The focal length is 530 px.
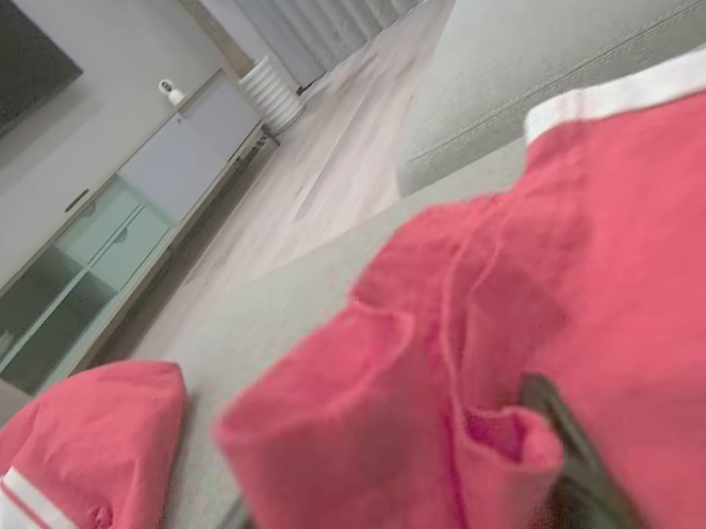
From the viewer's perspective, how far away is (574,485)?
73 millimetres

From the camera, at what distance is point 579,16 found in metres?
0.483

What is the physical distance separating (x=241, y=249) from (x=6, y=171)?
3.602 feet

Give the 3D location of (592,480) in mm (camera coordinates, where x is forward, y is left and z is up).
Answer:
(72, -36, -32)

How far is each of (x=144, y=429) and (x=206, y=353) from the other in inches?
5.37

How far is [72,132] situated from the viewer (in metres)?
2.782

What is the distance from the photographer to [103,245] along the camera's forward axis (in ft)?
7.476

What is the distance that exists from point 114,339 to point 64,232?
61.2cm

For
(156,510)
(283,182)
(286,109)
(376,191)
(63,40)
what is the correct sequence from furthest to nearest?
(286,109) > (63,40) > (283,182) > (376,191) > (156,510)

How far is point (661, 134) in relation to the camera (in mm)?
133

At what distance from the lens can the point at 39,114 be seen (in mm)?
2699

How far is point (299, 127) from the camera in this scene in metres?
3.257

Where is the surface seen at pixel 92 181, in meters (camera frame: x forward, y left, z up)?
(2.753, 1.220, 0.376)

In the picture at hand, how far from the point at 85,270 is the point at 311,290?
2069mm

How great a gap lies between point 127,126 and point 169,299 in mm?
1098

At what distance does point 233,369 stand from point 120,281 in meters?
2.078

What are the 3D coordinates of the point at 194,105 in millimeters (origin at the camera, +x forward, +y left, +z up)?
(2865, 765, 763)

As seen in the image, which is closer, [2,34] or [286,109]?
[2,34]

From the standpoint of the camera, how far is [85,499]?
0.308 metres

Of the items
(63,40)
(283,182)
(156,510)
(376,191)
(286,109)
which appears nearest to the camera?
(156,510)

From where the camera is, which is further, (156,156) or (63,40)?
(63,40)

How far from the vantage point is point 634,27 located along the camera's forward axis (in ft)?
1.425

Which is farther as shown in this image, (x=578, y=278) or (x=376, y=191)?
(x=376, y=191)
